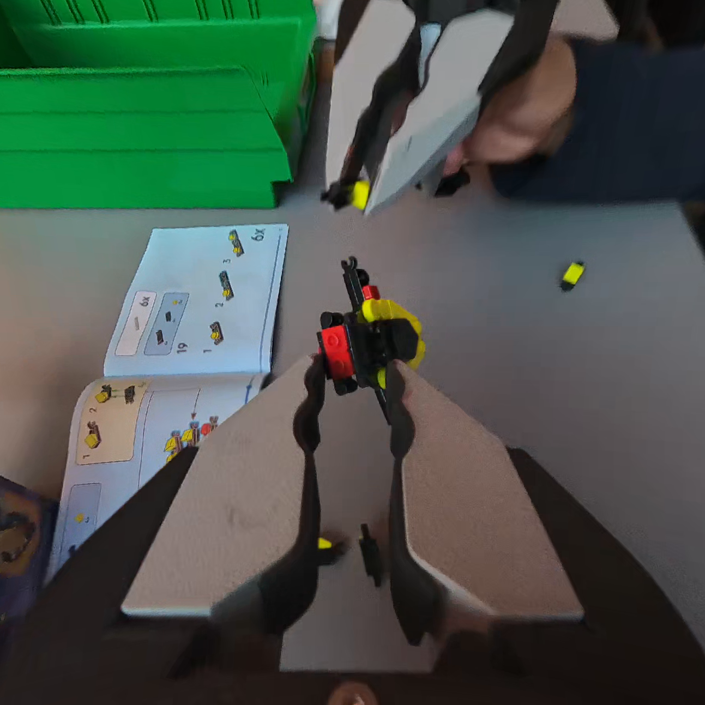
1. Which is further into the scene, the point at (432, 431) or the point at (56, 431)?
the point at (56, 431)
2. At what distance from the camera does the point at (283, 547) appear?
2.7in
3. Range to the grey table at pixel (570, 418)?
9.3in
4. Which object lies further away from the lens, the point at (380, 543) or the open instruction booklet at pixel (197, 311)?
the open instruction booklet at pixel (197, 311)
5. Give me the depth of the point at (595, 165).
12.3in
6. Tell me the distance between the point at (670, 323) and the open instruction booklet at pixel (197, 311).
11.7in
